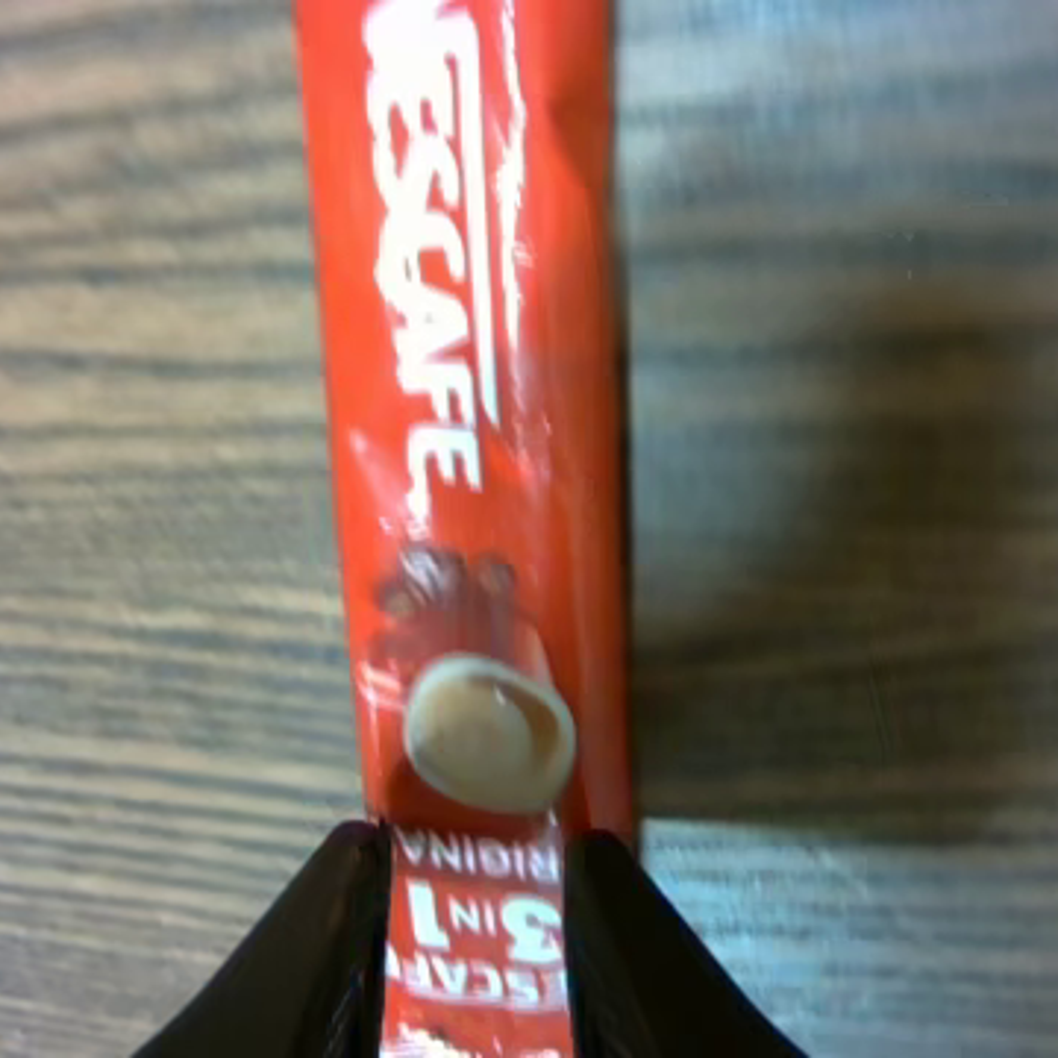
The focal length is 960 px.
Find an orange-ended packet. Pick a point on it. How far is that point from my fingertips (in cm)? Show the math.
Where the fingertips would meet: pixel (480, 875), depth ≈ 9.5 cm
Orange-ended packet: pixel (454, 86), depth ≈ 7.9 cm
Ahead = object depth − fingertip depth = 7.9 − 9.5 = -1.6 cm
Right of the fingertips ≈ -0.2 cm
Down from the fingertips ≈ -7.1 cm
Straight-line distance = √(ahead² + right² + down²) = √((-1.6)² + (-0.2)² + (-7.1)²) = 7.3 cm
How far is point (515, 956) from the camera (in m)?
0.101
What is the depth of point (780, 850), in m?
0.102
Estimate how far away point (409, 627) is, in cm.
9.2
